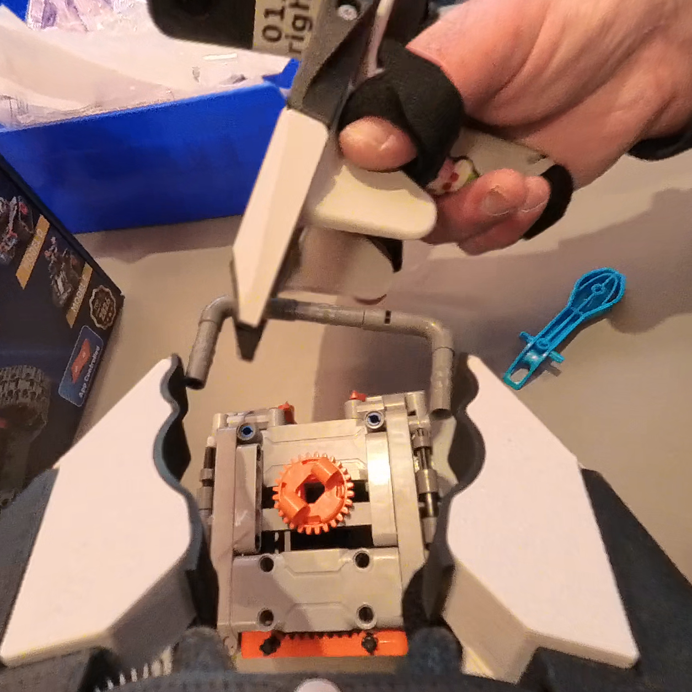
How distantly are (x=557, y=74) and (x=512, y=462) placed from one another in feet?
0.497

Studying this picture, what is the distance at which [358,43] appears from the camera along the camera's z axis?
0.508ft

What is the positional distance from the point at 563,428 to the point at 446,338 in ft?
0.471

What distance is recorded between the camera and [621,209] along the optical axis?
0.322 meters

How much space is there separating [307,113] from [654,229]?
0.267m

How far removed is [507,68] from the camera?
0.170 m

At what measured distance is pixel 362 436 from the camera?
16.1 cm

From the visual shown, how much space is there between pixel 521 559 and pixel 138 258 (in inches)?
14.66

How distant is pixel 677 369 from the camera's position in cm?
26.1

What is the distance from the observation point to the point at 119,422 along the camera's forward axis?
0.096m

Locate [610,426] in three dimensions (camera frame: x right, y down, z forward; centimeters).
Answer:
(14.5, 4.8, 25.0)

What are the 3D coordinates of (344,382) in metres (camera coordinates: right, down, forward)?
(-0.001, 0.027, 0.286)

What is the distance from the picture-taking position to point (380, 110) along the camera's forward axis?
15.3 cm

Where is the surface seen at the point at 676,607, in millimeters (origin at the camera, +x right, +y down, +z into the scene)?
(47, 38, 61)

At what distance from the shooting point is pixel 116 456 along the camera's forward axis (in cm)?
8.6

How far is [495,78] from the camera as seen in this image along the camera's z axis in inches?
6.67
